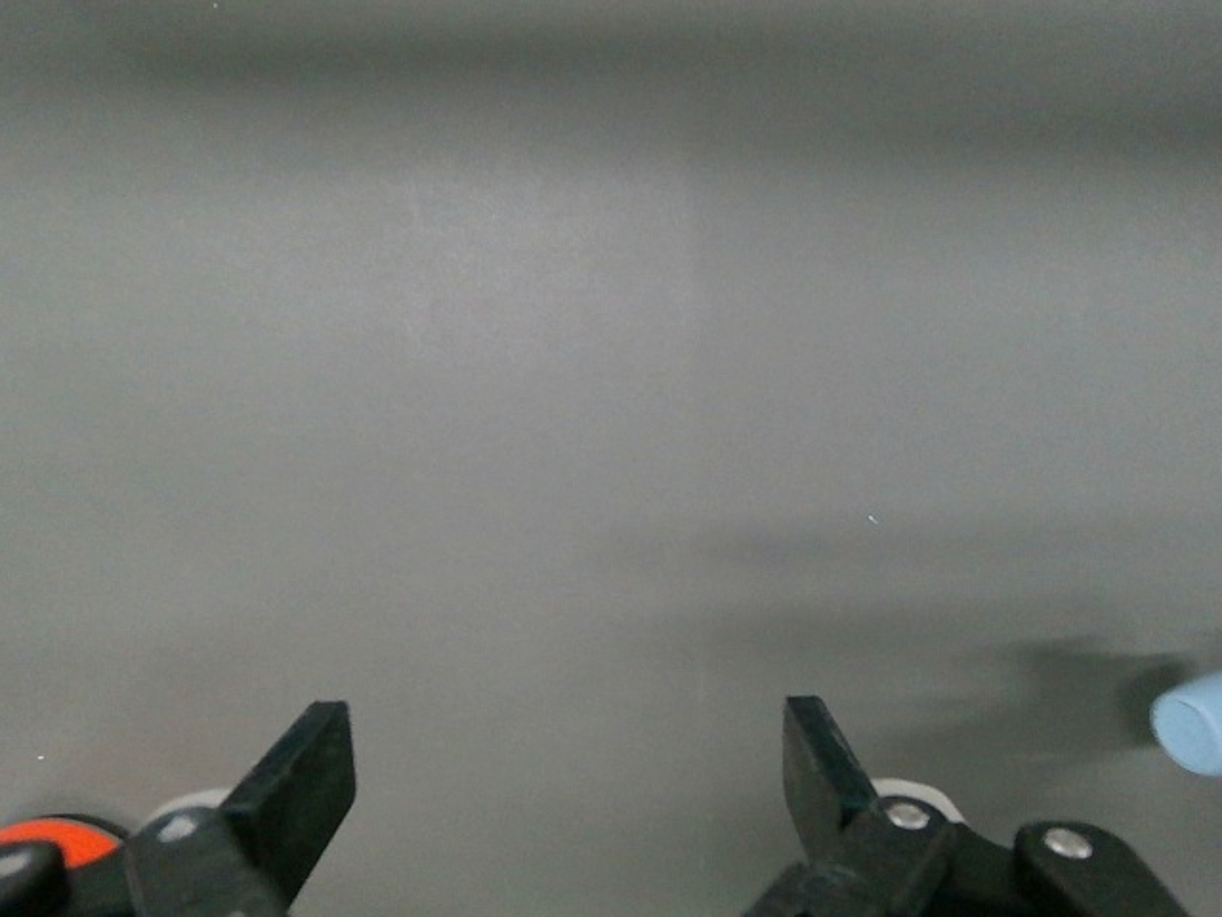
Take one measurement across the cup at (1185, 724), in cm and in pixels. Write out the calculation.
True size ≈ 5.8 cm
Endpoints: (1185, 682), (1185, 768)
Apparent size = 768 − 682 = 86 px
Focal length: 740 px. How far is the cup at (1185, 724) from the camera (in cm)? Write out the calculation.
Distance from the camera = focal length × true size ÷ apparent size = 740 × 5.8 ÷ 86 = 49.9 cm
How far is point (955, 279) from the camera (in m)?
0.549
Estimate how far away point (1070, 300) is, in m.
0.549
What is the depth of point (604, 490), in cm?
57.9
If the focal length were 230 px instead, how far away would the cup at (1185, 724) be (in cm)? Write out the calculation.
Distance from the camera = focal length × true size ÷ apparent size = 230 × 5.8 ÷ 86 = 15.5 cm
